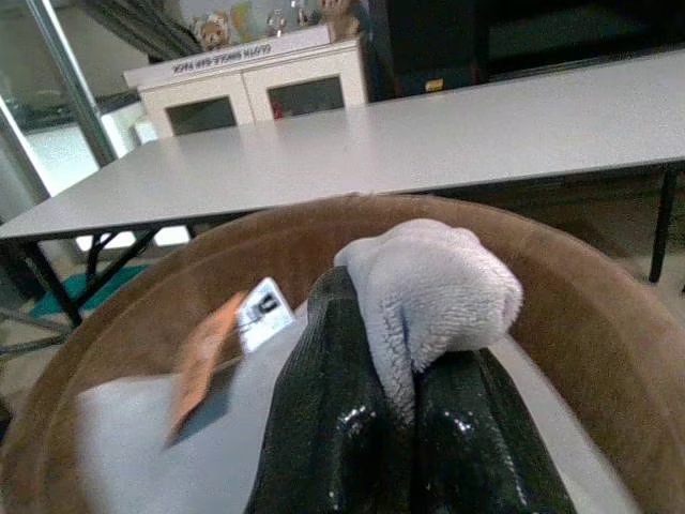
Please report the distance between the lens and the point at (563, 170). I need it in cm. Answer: roughly 66.3 cm
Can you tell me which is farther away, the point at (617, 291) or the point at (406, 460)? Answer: the point at (617, 291)
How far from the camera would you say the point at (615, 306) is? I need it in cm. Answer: roughly 45.6 cm
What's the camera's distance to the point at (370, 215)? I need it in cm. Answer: roughly 62.0 cm
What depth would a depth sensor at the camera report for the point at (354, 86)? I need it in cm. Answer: roughly 117.8 cm
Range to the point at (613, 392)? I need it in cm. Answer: roughly 42.1 cm
